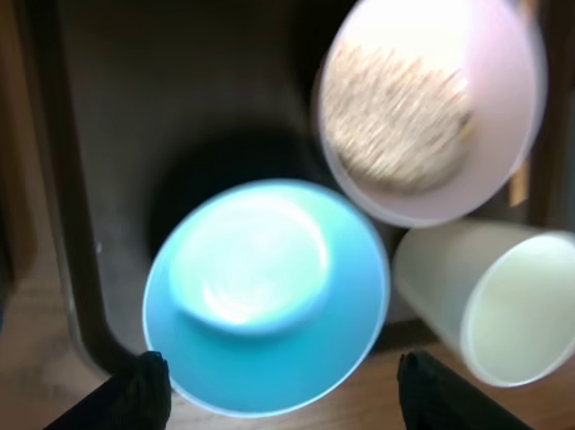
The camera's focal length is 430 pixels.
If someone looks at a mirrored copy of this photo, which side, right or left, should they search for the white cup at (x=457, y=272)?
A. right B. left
B. left
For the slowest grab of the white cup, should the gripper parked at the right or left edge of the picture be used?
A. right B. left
B. left
